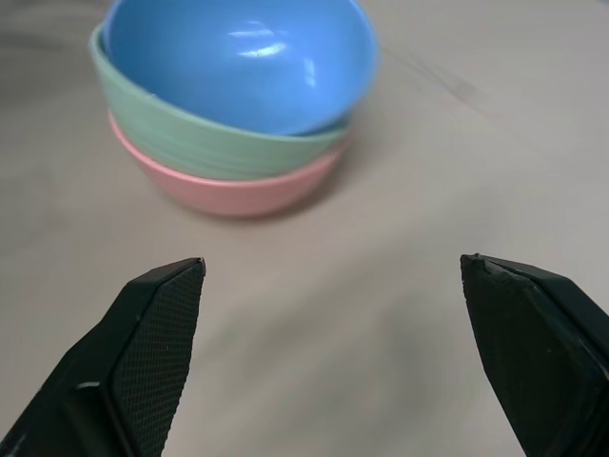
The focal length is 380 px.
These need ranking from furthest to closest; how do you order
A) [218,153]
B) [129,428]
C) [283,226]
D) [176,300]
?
[283,226]
[218,153]
[176,300]
[129,428]

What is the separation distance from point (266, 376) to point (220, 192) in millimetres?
89

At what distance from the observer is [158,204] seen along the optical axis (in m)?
0.23

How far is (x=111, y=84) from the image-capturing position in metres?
0.17

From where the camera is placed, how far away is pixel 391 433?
0.517 ft

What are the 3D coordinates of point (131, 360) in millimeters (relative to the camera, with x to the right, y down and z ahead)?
(-28, 22, 62)

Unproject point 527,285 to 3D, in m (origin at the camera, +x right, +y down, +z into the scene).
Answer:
(0.045, 0.011, 0.073)

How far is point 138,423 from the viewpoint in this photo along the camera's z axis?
63 millimetres

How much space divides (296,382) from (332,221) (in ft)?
0.34

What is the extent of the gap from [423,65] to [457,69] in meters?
0.03

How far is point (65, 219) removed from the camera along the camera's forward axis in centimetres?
21.2

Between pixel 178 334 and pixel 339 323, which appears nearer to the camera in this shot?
pixel 178 334

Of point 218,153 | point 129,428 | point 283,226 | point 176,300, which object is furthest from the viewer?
point 283,226

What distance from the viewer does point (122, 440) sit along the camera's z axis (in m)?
0.06

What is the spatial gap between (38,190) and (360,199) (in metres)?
0.20

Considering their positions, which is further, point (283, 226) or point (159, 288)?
point (283, 226)

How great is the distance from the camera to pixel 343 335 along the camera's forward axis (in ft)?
0.62

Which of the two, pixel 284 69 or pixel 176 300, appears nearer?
pixel 176 300

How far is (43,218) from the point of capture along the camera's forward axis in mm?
212

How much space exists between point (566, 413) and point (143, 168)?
192 millimetres

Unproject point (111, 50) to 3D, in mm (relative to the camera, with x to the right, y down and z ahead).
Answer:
(-92, -87, 183)

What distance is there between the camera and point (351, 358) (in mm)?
182

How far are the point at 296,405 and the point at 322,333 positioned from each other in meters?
0.04
